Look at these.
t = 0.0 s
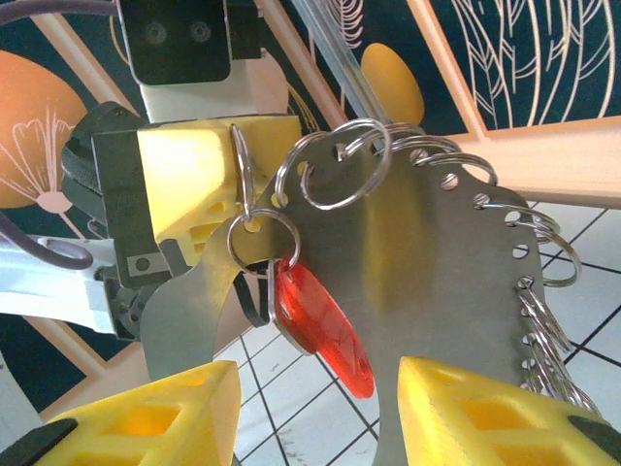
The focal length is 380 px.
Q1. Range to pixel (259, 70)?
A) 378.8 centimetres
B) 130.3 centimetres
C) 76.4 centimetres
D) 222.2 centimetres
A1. C

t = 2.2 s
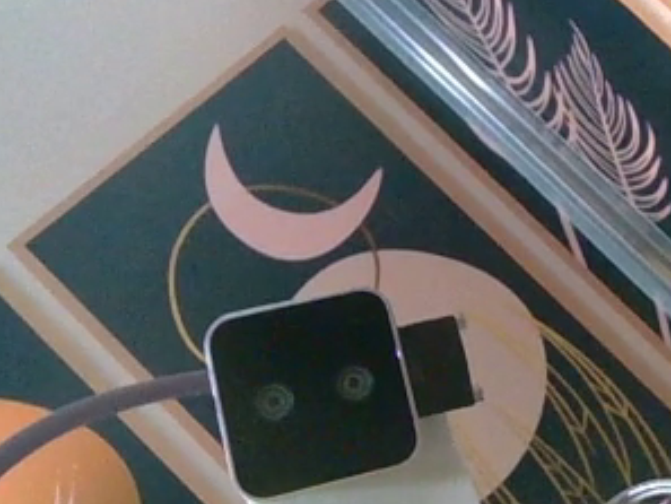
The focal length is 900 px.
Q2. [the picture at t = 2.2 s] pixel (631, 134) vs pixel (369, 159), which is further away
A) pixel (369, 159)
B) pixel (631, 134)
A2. A

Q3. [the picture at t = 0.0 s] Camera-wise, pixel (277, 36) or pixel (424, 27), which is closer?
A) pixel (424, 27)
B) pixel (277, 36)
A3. A

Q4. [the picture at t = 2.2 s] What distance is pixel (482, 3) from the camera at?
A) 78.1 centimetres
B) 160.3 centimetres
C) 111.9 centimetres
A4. A

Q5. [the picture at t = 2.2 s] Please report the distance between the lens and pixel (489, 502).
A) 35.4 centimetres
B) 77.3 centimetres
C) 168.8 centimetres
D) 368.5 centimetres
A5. B

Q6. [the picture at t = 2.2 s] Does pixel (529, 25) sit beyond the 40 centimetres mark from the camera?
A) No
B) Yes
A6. B

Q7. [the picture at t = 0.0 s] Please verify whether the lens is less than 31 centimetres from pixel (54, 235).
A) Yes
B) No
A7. B

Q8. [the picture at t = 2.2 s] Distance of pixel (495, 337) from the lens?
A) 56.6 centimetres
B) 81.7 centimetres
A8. B

